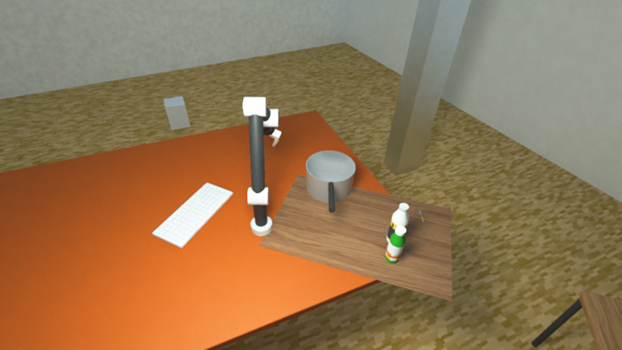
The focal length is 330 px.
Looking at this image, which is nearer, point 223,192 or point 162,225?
point 162,225

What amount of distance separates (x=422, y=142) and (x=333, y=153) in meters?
1.304

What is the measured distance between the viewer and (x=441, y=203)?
236.5 centimetres

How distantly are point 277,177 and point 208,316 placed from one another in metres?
0.639

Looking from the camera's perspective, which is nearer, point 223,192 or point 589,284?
point 223,192

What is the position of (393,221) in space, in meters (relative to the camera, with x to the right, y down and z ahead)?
(0.280, 0.156, 1.105)

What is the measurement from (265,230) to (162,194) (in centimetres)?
48.6

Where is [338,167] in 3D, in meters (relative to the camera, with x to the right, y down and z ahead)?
(0.120, -0.032, 1.433)

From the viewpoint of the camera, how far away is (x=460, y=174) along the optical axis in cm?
261.7

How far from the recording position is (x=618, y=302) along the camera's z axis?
1312 millimetres

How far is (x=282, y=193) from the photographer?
1.352m

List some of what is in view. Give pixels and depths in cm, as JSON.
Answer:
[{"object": "bottle", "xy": [396, 245], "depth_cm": 104.5}, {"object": "pot", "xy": [330, 171], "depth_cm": 145.9}, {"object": "keyboard", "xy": [192, 215], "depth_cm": 122.3}]

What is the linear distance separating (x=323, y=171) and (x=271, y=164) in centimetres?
24.1

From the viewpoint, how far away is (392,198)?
53.05 inches

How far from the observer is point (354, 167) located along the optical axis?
4.345ft

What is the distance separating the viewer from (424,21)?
1.908m

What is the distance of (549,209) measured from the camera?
2.348 metres

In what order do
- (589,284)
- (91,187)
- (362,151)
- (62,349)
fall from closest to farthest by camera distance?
(62,349) → (91,187) → (589,284) → (362,151)
